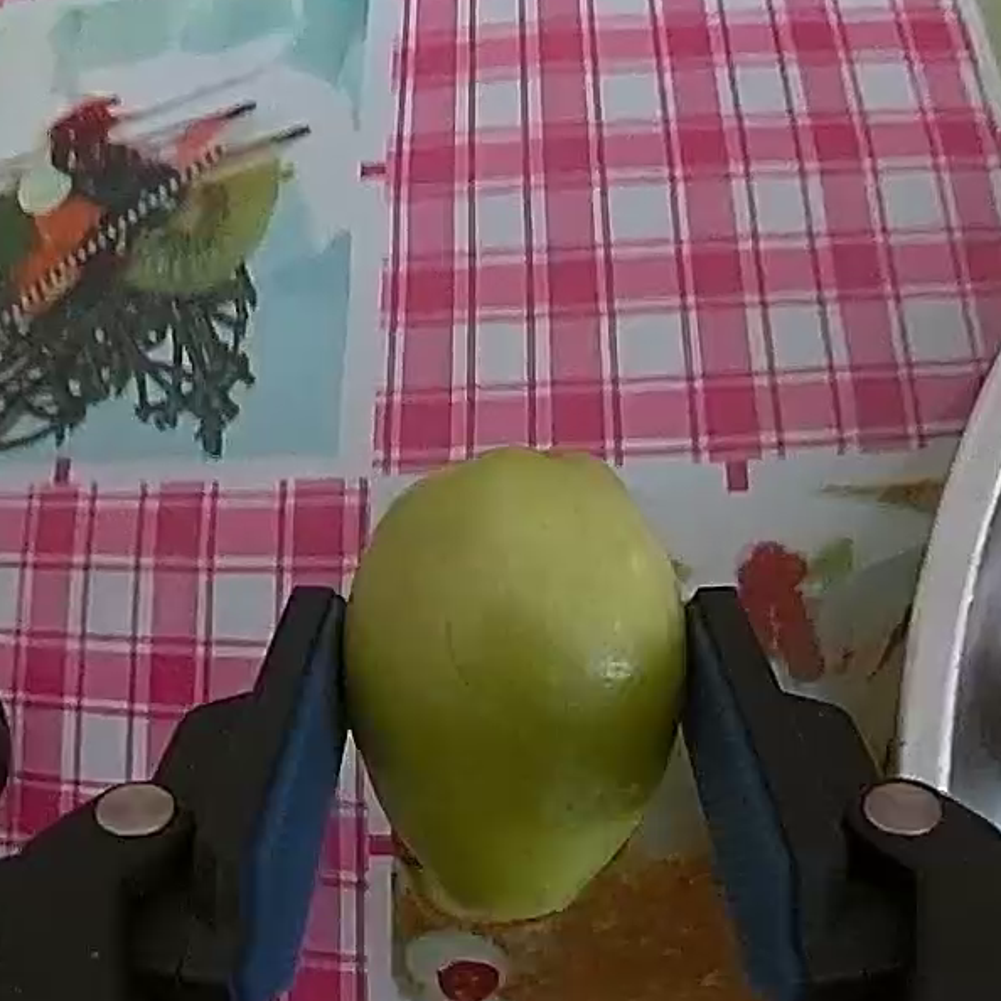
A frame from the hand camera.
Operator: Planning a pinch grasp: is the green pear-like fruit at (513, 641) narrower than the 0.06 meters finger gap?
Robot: yes
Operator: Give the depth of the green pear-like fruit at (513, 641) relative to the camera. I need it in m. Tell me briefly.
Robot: 0.099 meters.
